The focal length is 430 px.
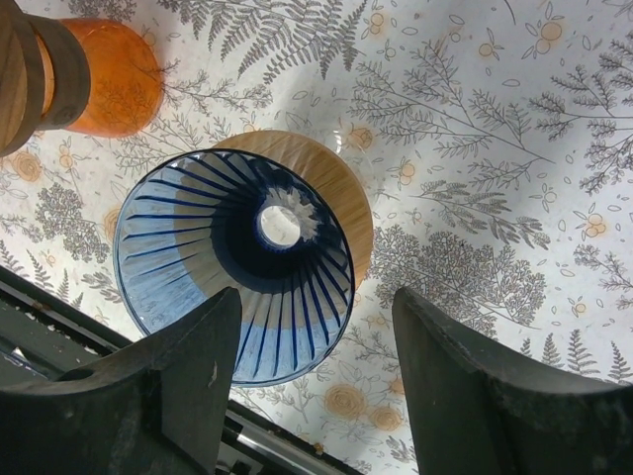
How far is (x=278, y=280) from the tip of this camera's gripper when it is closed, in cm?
7.1

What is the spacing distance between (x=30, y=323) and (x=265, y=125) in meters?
0.333

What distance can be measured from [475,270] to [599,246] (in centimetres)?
9.2

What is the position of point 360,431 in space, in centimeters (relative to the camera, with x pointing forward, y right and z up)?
(40.9, 4.3, -18.7)

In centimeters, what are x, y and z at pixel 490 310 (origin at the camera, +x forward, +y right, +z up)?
(35.0, 14.3, -6.0)

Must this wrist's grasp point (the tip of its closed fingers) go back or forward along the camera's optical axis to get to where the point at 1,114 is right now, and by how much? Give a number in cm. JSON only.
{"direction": "forward", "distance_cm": 7.2}

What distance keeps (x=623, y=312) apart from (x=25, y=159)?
0.529 metres

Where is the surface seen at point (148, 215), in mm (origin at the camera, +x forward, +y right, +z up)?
(171, -67, 9)

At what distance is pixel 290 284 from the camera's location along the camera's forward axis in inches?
8.36

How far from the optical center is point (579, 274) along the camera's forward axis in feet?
1.078

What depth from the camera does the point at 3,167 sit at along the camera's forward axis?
0.398 meters

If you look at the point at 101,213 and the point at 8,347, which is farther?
the point at 8,347

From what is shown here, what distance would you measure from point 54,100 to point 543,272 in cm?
36.0

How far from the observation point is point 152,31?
0.336m

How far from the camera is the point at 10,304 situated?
17.55 inches

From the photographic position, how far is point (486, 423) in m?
0.065

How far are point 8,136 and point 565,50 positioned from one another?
1.132 ft

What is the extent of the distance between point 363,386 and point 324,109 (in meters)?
0.247

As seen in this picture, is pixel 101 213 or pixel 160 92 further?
pixel 101 213

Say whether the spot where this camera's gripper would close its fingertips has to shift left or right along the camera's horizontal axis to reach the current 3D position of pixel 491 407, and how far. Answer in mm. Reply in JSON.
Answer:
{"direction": "right", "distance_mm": 26}

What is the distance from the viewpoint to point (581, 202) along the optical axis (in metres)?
0.313

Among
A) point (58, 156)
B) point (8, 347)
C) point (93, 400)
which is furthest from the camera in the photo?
point (8, 347)

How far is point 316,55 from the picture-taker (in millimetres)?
319

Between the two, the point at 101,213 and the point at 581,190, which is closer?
the point at 581,190

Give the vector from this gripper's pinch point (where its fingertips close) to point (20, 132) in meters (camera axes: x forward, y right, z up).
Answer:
(0.076, -0.156, 0.076)

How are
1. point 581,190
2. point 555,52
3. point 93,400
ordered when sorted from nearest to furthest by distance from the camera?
point 93,400 → point 555,52 → point 581,190

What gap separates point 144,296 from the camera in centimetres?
17.6
